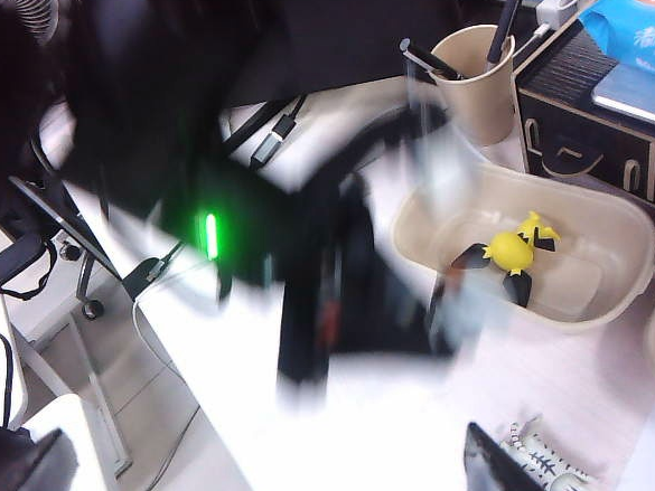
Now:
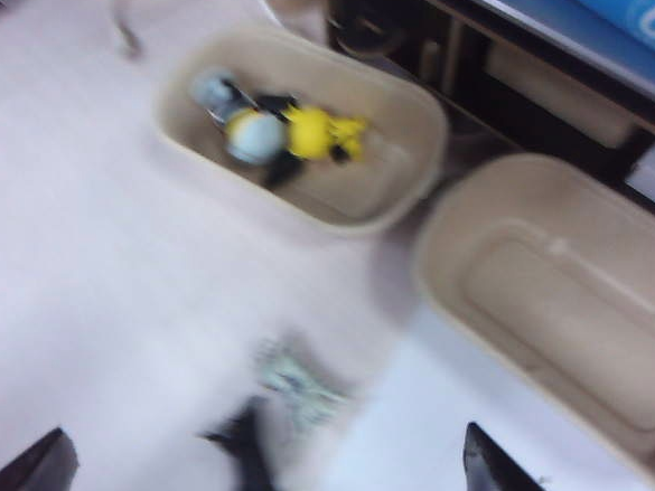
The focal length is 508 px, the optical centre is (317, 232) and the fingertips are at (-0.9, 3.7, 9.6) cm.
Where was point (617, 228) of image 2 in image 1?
out of view
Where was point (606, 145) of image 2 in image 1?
out of view
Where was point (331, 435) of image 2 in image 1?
out of view
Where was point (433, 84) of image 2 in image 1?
[636, 193]
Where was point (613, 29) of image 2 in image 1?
out of view
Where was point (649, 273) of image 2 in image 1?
out of view
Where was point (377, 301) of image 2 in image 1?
[614, 391]
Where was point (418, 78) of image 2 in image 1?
[622, 190]
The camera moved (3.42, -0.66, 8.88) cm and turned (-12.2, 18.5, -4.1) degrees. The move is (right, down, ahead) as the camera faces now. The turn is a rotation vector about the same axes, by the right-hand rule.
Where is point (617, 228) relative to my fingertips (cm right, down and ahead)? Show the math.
Same point in image 1: out of view, so can't triangulate
Depth ≈ 27.9 cm
Right of the camera ≈ 16.3 cm
Down from the camera ≈ -0.2 cm
Offset = (right, down, depth) − fingertips = (16.3, -0.2, 27.9) − (-0.9, 3.7, 9.6) = (17.2, -3.9, 18.3) cm
If I closed now, would that point be between the fingertips? no
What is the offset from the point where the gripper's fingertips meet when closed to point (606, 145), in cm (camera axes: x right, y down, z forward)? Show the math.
Same point in image 1: out of view, so can't triangulate
Depth ≈ 27.9 cm
Right of the camera ≈ 15.7 cm
Down from the camera ≈ -4.7 cm
Offset = (right, down, depth) − fingertips = (15.7, -4.7, 27.9) − (-0.9, 3.7, 9.6) = (16.6, -8.4, 18.3) cm
If I closed now, would that point be between the fingertips? no
